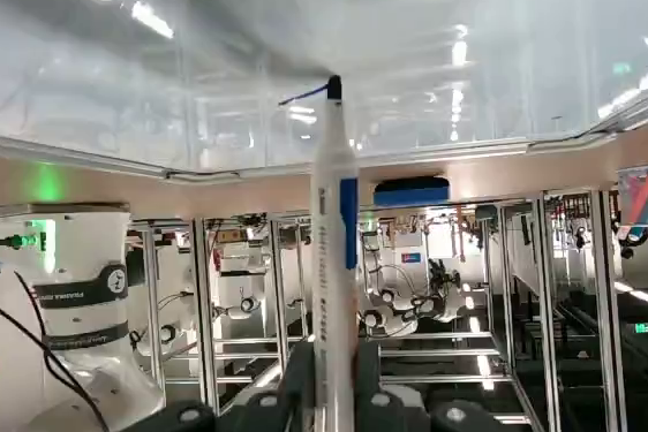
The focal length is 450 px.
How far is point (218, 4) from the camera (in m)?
0.089
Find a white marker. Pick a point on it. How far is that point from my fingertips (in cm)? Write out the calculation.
Where the fingertips would meet: pixel (338, 364), depth ≈ 15.6 cm
White marker: pixel (334, 169), depth ≈ 13.0 cm
Forward = object depth - fingertip depth = 13.0 - 15.6 = -2.6 cm
Right of the fingertips ≈ 0.0 cm
Down from the fingertips ≈ -6.5 cm
Total distance = √(forward² + right² + down²) = √((-2.6)² + 0.0² + (-6.5)²) = 7.0 cm
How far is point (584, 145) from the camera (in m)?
0.291
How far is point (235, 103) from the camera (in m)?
0.161
